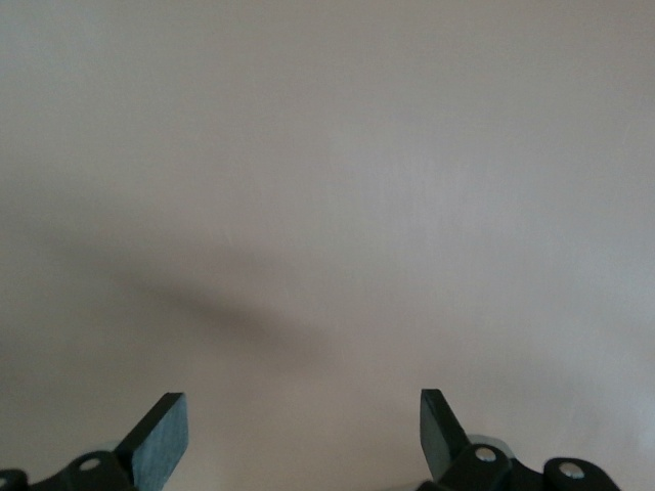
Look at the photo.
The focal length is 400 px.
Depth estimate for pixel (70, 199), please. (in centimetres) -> About 30 cm
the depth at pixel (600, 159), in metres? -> About 0.35 m
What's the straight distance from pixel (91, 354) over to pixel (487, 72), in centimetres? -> About 40 cm
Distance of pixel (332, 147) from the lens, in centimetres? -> About 32 cm
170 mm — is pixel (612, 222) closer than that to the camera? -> Nope
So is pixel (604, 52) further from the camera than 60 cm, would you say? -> Nope
